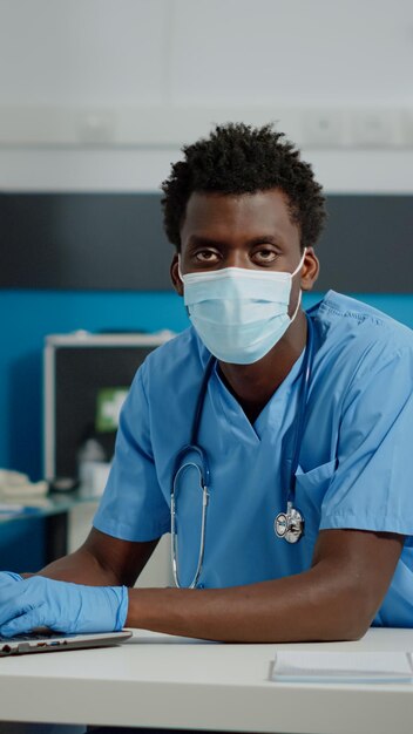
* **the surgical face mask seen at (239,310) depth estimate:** 225 cm.
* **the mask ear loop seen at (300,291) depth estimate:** 231 cm.
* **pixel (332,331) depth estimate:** 225 cm.
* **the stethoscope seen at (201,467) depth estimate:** 224 cm.
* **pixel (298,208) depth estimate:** 226 cm.
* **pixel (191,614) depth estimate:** 194 cm.
